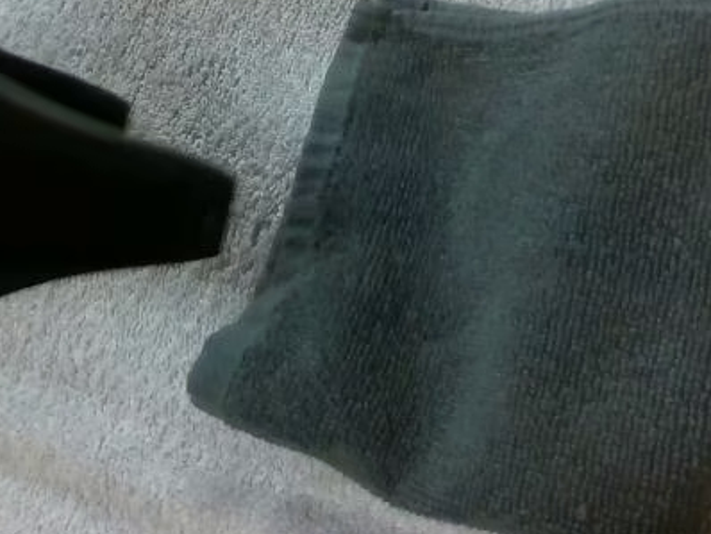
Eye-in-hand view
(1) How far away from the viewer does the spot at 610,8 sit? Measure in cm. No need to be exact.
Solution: approximately 32 cm
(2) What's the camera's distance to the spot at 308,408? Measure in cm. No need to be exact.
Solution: approximately 31 cm
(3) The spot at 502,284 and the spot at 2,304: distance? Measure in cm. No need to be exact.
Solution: approximately 19 cm
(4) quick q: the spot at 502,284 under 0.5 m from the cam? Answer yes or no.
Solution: yes
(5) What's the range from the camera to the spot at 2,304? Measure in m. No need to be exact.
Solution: approximately 0.39 m
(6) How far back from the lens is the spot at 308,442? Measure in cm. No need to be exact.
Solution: approximately 31 cm
